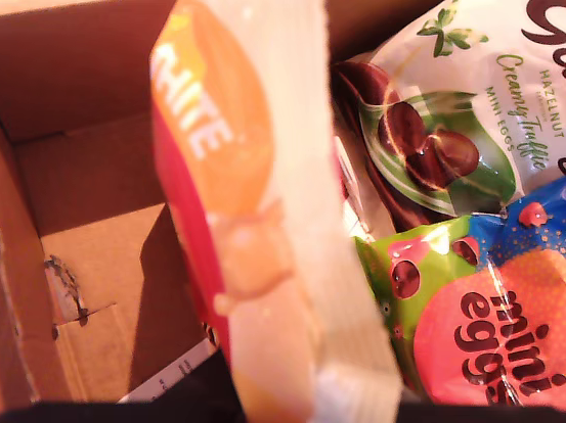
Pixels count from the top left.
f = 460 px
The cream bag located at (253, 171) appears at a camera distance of 0.065 m.
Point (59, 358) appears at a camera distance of 0.163 m.
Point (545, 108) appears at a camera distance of 0.174 m.
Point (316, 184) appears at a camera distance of 0.064 m.
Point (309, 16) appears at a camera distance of 0.067 m.
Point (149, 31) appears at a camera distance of 0.153 m.
